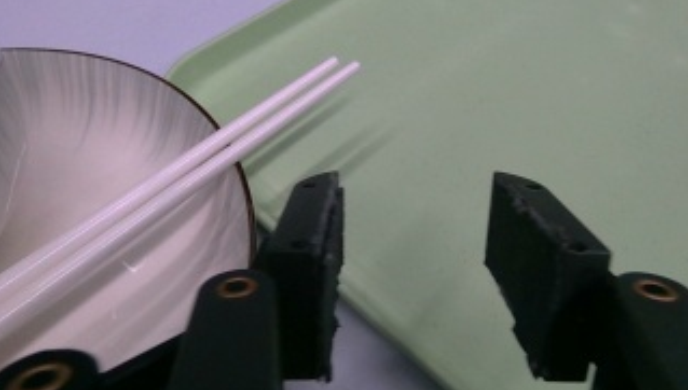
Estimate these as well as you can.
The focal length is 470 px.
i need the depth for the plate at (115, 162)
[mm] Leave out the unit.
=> 174
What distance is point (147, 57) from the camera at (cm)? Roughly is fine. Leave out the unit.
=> 22
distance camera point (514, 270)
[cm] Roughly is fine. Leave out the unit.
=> 9
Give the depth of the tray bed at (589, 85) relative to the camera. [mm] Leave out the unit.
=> 209
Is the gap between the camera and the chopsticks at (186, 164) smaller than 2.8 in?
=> no
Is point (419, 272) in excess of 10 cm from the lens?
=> yes
